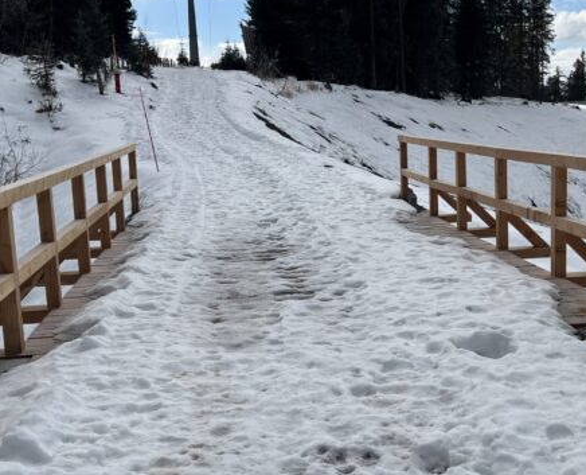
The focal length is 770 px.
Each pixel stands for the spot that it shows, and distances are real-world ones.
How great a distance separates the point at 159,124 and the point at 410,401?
2105cm

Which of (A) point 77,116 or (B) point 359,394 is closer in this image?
(B) point 359,394

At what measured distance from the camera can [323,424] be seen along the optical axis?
3.95m

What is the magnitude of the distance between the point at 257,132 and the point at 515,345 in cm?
1863

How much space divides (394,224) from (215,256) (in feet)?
8.00

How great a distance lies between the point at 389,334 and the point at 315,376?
0.84 metres

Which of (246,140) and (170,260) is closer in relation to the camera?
(170,260)

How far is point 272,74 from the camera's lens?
39.2 meters

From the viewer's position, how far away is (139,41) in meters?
47.8

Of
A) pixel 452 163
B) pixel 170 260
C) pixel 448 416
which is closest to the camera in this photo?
pixel 448 416

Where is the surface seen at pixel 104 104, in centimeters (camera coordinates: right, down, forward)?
(-584, -413, 2505)

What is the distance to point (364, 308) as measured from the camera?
5946 millimetres

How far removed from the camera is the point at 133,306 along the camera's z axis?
6.29 meters

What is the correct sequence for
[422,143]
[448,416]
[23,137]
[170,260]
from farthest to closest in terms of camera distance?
[23,137], [422,143], [170,260], [448,416]

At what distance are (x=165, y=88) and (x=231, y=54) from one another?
73.7 ft

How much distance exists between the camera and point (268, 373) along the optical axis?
15.6ft

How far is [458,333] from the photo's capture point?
508cm

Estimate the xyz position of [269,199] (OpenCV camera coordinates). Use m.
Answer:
(-0.35, -0.58, 12.25)

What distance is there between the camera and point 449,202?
11.0 metres

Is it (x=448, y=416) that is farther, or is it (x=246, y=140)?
(x=246, y=140)

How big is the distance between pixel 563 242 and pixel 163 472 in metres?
4.25

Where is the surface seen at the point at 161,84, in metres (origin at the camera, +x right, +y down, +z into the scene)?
(-5.63, -6.63, 34.71)

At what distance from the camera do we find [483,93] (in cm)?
5544
